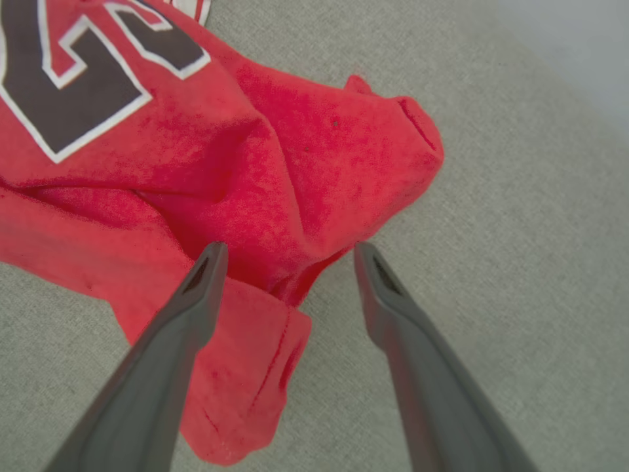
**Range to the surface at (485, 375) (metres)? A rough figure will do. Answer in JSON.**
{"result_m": 0.20}

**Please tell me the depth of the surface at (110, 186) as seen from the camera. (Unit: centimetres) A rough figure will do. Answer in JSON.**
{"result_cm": 11}

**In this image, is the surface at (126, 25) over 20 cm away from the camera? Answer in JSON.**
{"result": false}

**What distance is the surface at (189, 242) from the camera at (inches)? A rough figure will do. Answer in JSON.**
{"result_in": 6}

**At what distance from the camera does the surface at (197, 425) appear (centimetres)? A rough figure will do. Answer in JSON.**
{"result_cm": 14}

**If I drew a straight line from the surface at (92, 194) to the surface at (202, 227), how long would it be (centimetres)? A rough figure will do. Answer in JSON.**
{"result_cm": 4}

